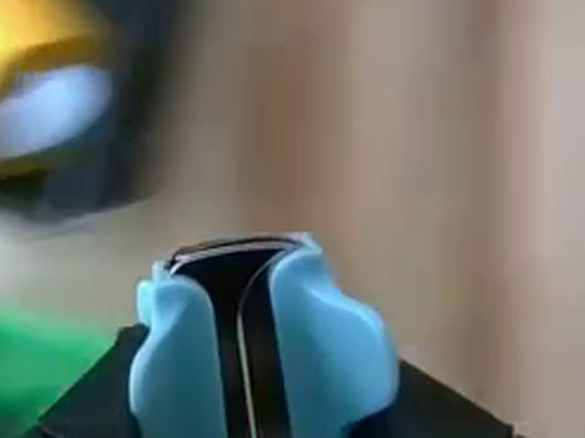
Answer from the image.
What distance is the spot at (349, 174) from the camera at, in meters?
Roughly 0.234 meters from the viewpoint.
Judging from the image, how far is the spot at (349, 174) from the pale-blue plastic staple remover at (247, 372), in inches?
Best guess: 6.1 inches.
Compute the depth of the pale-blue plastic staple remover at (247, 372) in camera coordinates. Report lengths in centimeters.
8.3 centimeters or so.
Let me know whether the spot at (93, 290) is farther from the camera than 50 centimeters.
no
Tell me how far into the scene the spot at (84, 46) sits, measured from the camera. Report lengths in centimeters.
22.8 centimeters or so.
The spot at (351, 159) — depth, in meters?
Depth: 0.235 meters.
